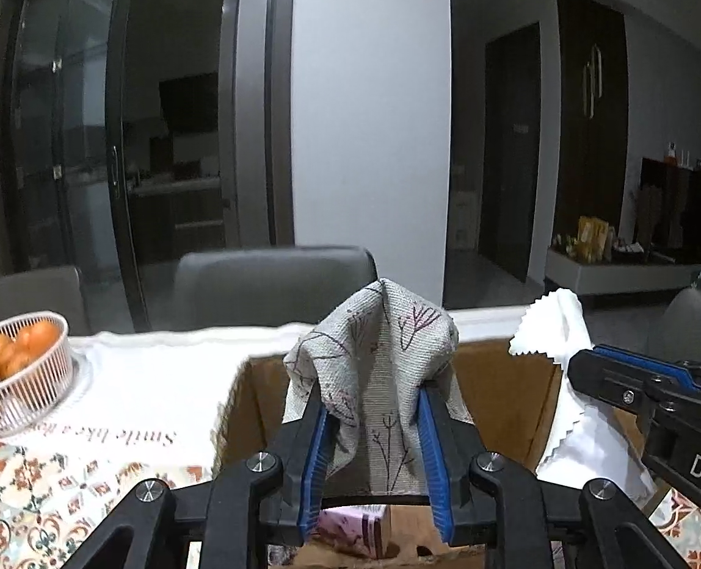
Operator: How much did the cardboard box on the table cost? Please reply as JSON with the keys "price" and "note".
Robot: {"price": null, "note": "The photo can't show what the box cost."}
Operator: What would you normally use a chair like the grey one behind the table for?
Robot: Sitting on.
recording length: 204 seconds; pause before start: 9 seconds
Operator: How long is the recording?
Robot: 204 seconds
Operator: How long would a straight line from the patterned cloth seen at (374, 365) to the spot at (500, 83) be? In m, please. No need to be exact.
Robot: 3.46 meters
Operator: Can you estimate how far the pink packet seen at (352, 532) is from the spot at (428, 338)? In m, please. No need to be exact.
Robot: 0.18 meters
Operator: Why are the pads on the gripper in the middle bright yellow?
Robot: They're blue, not yellow.
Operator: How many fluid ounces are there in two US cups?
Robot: Two US cups hold 16 US fluid ounces.
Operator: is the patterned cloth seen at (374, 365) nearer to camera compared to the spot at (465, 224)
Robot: Yep
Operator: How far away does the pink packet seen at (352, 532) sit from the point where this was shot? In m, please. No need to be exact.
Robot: 0.21 meters
